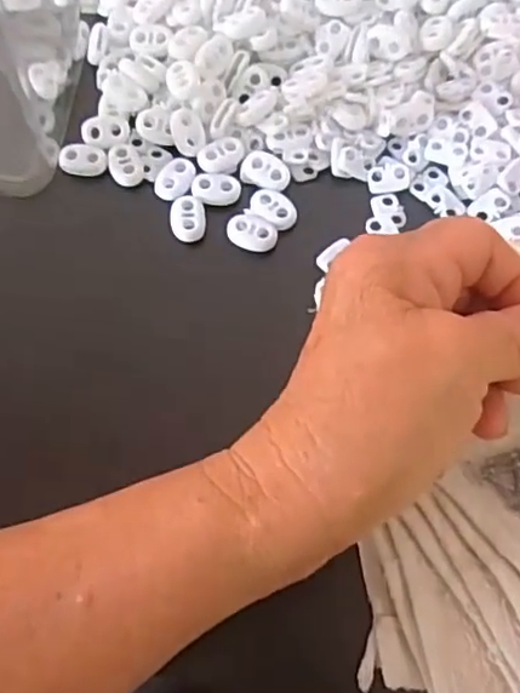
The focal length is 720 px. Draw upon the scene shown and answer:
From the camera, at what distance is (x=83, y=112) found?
0.35 m

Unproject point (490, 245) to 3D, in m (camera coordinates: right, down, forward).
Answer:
(0.077, -0.034, 0.242)

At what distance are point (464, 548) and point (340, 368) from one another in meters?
0.09

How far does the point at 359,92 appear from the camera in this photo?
34.4 cm

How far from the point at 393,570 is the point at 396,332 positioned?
0.10 meters

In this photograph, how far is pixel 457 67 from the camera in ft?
1.14

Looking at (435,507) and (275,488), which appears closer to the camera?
(275,488)

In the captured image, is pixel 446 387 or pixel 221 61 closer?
pixel 446 387

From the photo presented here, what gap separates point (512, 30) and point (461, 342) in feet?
0.70

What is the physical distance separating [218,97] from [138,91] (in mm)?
39

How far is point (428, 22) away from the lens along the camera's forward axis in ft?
1.15

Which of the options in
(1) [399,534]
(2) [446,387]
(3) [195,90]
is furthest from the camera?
(3) [195,90]

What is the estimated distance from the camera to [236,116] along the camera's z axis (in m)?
0.34

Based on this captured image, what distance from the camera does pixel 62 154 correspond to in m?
0.33

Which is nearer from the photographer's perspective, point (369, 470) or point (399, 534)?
point (369, 470)

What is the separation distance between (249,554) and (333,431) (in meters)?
0.04

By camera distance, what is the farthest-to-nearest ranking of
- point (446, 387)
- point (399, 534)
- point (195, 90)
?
point (195, 90) > point (399, 534) > point (446, 387)

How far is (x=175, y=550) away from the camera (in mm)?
200

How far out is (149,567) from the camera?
20.1cm

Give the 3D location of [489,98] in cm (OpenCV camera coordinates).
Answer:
(10.8, -11.7, 34.2)

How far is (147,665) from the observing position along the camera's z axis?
229 mm

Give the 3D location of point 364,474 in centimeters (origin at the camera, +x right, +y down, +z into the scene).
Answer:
(2.9, 3.5, 19.9)

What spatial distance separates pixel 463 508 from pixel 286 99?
0.20 m
